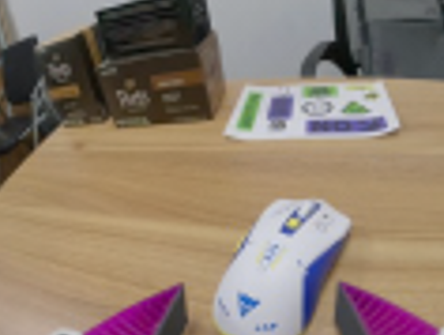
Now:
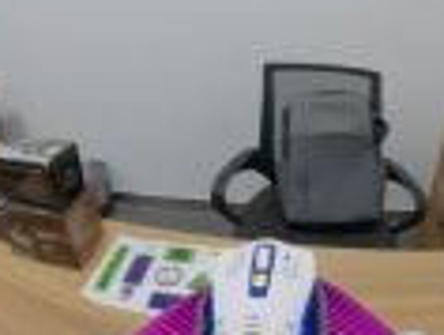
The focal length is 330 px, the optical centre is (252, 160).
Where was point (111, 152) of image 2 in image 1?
hidden
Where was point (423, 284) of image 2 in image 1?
out of view
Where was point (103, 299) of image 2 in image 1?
[252, 135]
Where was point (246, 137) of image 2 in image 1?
[309, 43]
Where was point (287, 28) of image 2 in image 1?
out of view
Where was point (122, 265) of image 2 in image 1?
[260, 107]
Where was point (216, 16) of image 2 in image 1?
out of view
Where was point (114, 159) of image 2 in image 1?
hidden
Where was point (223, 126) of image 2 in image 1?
[285, 33]
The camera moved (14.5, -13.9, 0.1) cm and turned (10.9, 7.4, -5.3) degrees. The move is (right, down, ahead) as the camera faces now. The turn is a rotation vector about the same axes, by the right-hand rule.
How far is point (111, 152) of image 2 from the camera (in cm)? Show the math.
In image 1: hidden, so can't triangulate
Estimated depth ≈ 179.2 cm
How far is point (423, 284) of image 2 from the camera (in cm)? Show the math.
In image 1: out of view, so can't triangulate
Estimated depth ≈ 39.6 cm
